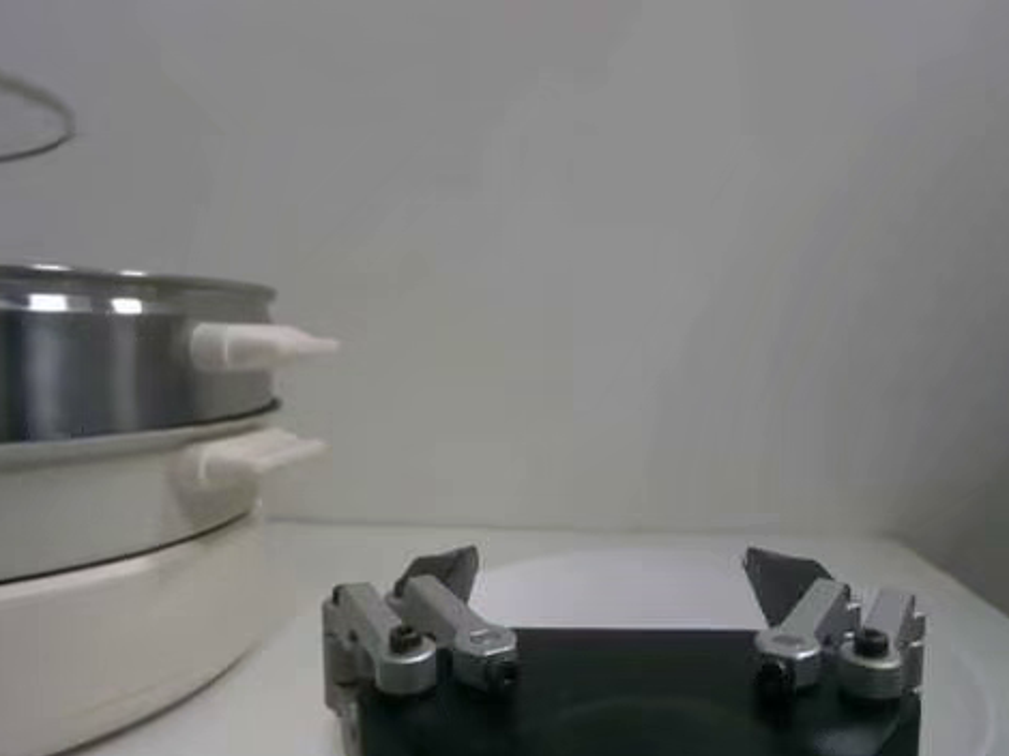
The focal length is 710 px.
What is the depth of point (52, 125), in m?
0.678
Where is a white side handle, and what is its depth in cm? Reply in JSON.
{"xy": [232, 346], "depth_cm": 33.9}
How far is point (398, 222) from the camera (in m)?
0.683
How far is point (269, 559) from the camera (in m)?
0.598
